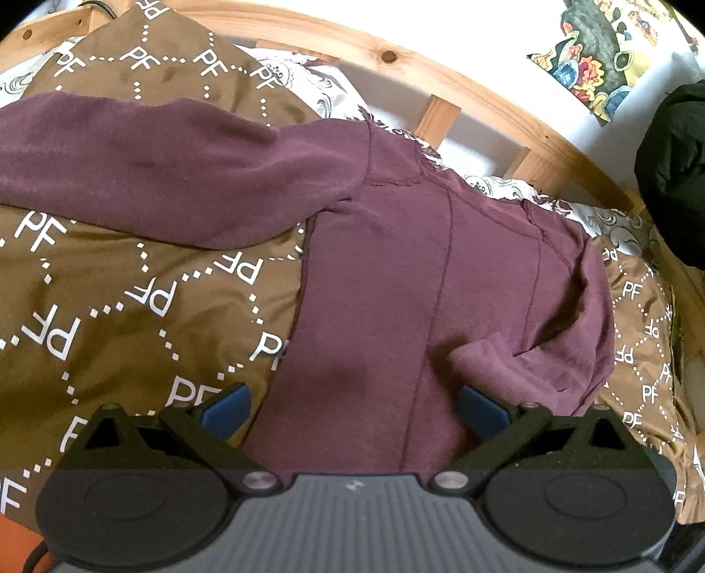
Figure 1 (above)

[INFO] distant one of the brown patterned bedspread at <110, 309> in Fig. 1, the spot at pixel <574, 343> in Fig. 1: The spot at pixel <574, 343> in Fig. 1.
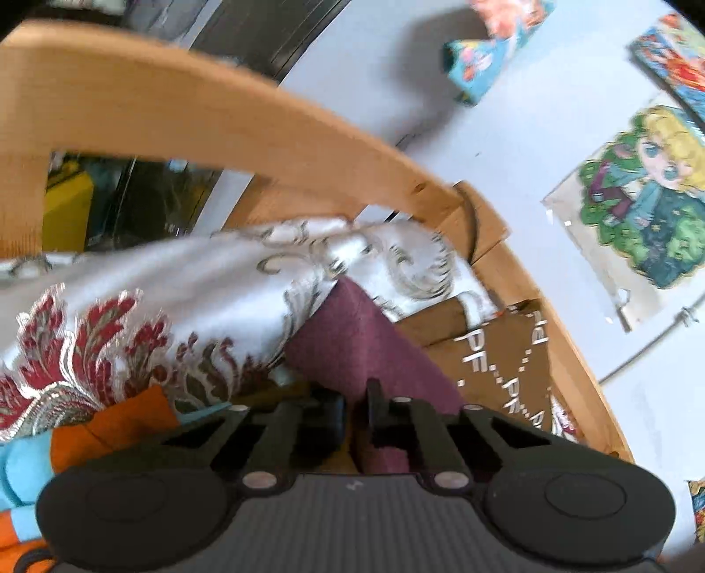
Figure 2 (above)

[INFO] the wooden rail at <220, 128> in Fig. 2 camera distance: 12.5 centimetres.
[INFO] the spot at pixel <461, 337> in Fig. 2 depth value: 22.8 centimetres.
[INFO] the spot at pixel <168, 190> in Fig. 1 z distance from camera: 18.9 centimetres.
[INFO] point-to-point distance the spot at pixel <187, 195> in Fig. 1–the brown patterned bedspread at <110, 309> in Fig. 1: 9.4 centimetres.
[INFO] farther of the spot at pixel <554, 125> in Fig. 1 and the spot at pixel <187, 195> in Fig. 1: The spot at pixel <554, 125> in Fig. 1.
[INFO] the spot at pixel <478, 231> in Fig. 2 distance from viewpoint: 42.0 centimetres.
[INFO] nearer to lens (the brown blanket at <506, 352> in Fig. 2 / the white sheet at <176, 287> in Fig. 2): The white sheet.
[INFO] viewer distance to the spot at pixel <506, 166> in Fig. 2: 45.8 centimetres.
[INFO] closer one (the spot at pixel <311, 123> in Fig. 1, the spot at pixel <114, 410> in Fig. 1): The spot at pixel <114, 410> in Fig. 1.
